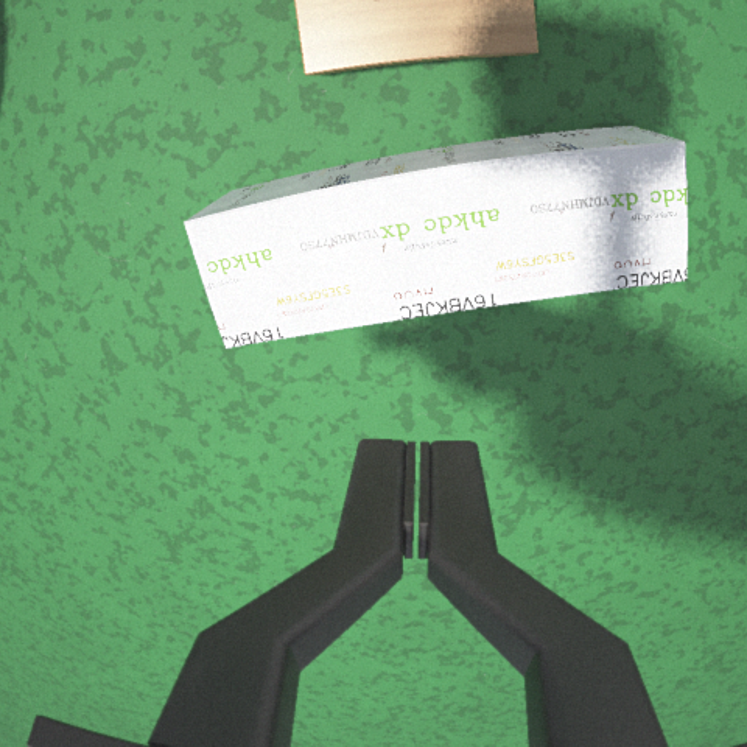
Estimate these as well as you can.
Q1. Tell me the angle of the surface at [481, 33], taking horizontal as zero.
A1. 0 deg.

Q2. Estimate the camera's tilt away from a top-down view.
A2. 30 deg.

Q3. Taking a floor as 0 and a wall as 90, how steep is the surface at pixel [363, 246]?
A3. 0 deg.

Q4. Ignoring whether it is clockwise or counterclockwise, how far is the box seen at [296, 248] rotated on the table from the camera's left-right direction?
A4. 12 deg.

